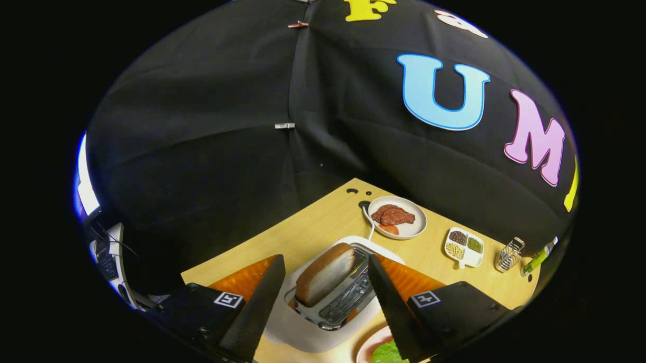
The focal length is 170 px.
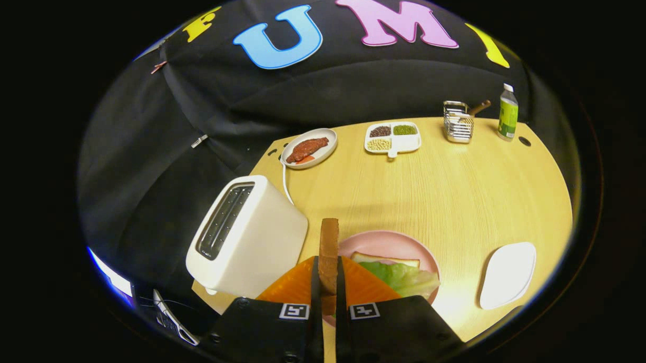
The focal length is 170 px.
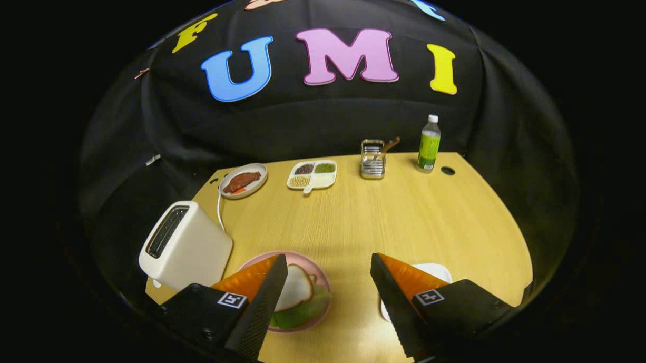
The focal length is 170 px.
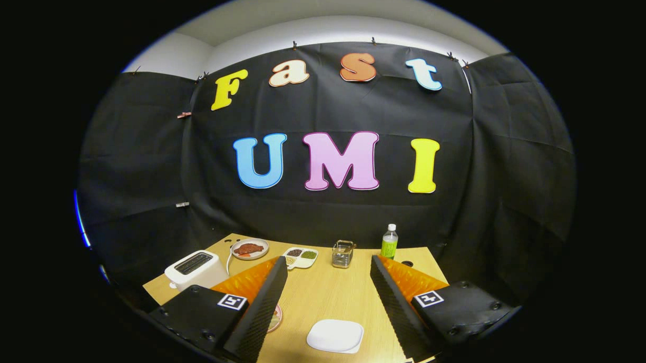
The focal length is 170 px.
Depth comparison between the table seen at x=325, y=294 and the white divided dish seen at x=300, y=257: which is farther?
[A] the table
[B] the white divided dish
[B] the white divided dish
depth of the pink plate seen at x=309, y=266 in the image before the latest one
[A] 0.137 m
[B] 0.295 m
[B] 0.295 m
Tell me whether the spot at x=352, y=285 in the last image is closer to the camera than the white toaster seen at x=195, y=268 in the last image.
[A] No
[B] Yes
[A] No
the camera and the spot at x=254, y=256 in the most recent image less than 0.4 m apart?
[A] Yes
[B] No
[B] No
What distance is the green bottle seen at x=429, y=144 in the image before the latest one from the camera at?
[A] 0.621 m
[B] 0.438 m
[B] 0.438 m
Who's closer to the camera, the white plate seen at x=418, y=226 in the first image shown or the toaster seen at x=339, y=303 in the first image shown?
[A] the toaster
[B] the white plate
[A] the toaster
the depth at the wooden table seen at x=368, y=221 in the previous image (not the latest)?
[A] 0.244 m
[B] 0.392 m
[B] 0.392 m
